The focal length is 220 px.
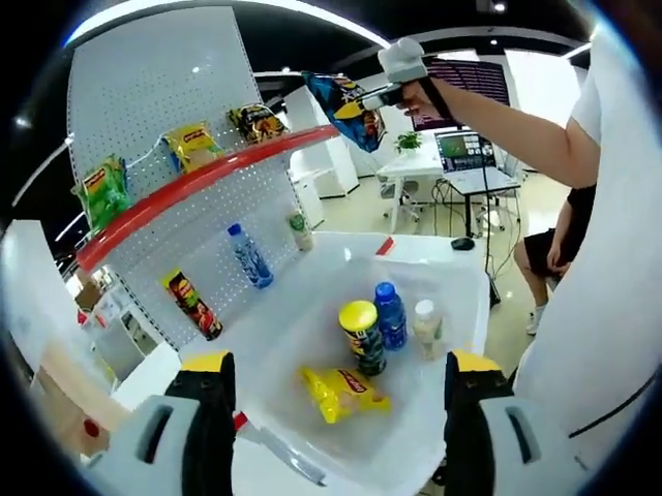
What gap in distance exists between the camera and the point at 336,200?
4402 mm

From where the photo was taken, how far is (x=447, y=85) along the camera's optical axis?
238 mm

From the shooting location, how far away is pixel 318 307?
41.2 centimetres

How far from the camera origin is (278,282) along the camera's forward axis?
0.651 metres

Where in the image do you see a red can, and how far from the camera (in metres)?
[191,302], 0.443 metres

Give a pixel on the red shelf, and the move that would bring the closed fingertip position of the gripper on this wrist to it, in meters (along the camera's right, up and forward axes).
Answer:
(207,177), offset (-0.220, 0.176, 0.182)

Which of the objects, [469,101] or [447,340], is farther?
[447,340]

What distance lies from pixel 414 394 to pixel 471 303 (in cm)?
23.5

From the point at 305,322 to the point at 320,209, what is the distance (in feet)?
10.957

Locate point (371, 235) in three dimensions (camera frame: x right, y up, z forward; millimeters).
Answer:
(112, 54, 726)

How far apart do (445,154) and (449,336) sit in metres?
0.930

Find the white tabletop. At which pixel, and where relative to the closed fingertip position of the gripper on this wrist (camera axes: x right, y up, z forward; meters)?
[223,341], offset (-0.298, -0.187, 0.355)

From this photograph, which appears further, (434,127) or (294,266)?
(434,127)

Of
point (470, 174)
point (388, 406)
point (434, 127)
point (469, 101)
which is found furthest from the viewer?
point (470, 174)

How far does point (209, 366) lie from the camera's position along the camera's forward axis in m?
0.079

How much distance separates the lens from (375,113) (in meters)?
0.344

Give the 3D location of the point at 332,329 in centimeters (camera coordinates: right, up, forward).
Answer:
(-1.2, -16.0, 42.6)

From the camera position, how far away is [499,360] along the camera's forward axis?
91.5 centimetres

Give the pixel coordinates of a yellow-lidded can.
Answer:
(362,336)

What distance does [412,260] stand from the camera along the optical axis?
0.437 meters

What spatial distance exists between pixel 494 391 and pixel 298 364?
367mm

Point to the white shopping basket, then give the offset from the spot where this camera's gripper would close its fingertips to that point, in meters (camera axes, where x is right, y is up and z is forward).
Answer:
[454,320], offset (0.255, -0.101, 0.285)

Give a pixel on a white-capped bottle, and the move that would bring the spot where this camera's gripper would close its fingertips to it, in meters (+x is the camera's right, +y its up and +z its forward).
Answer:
[427,328], offset (0.178, -0.101, 0.261)
